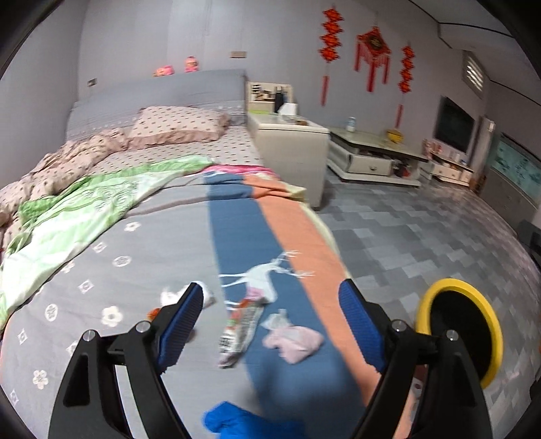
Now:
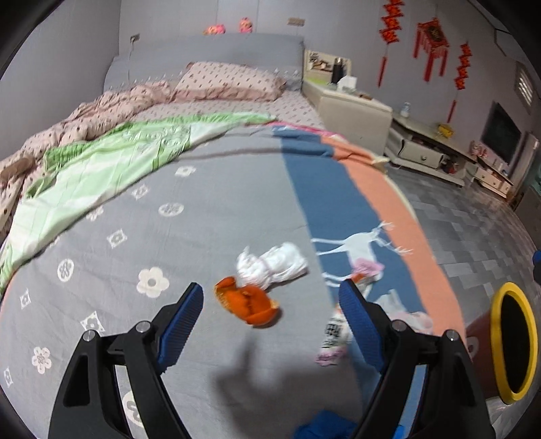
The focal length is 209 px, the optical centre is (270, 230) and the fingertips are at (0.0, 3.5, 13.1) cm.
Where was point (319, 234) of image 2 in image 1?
[225, 270]
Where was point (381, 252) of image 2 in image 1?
[279, 278]
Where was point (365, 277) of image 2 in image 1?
[251, 301]
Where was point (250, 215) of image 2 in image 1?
[176, 261]
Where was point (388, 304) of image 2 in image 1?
[273, 322]
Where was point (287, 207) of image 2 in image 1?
[204, 250]
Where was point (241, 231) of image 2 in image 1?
[170, 273]
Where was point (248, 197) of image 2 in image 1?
[176, 245]
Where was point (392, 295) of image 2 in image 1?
[280, 313]
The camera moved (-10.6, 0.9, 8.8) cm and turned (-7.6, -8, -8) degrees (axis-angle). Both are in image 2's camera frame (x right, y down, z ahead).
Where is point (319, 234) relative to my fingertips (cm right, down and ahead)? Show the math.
Same point in image 1: (225, 270)
Lens distortion: small
With the camera's turn undone = (225, 270) rotated by (7.6, 8, 8) degrees = (252, 237)
Disparity in x = 252 − 319 = -67 px
Pixels from centre = 252 − 270 = -18 px
Depth = (focal length × move right − pixels from centre × move ahead) ÷ disparity = (209 × (-10.6) − (-18) × 8.8) ÷ (-67) = (-2215.4 − (-158.4)) ÷ (-67) = -2057 ÷ (-67) = 30.7 cm
Right of the camera = (x − centre x) × depth ÷ focal length = (319 − 270) × 30.7 ÷ 209 = 7.2 cm
Down from the camera = (y − centre y) × depth ÷ focal length = (234 − 230) × 30.7 ÷ 209 = 0.6 cm
From the fingertips = (right, down, depth) − fingertips = (7.2, 0.6, 30.7) − (0.0, 3.5, 13.1) = (7.2, -2.9, 17.6) cm
Between the fingers? no
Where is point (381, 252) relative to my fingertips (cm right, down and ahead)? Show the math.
Same point in image 1: (279, 278)
Lens distortion: too large to triangulate
Depth by eye ≈ 27.2 cm
Right of the camera ≈ 16.2 cm
Down from the camera ≈ 3.2 cm
From the fingertips = (right, down, depth) − fingertips = (16.2, 3.2, 27.2) − (0.0, 3.5, 13.1) = (16.2, -0.3, 14.1) cm
Between the fingers? no
